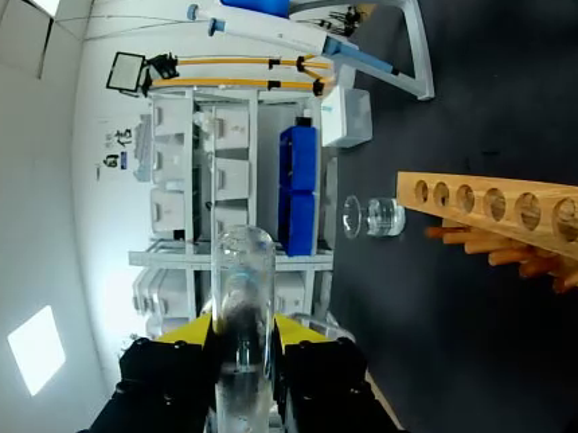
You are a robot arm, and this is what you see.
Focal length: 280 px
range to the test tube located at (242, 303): 10.5 centimeters
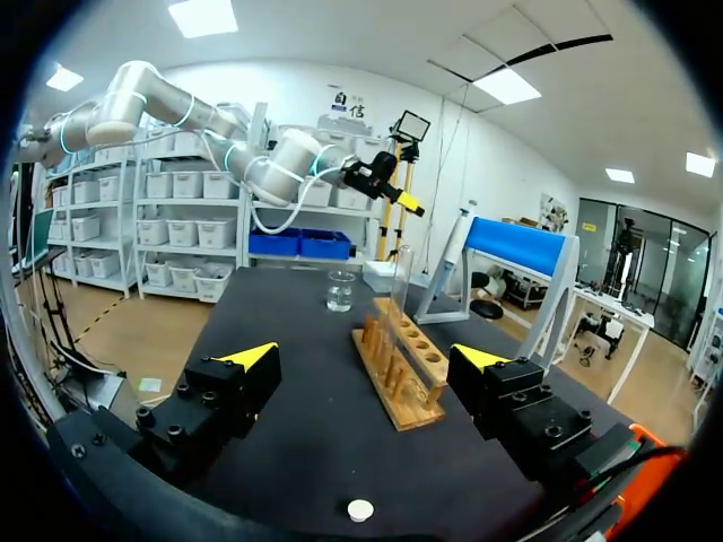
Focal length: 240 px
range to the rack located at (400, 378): 26.7 centimeters
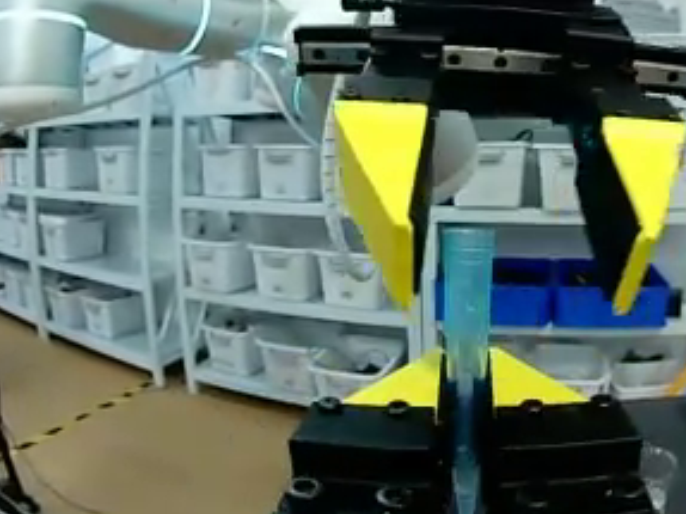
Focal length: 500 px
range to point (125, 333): 279.5 centimeters
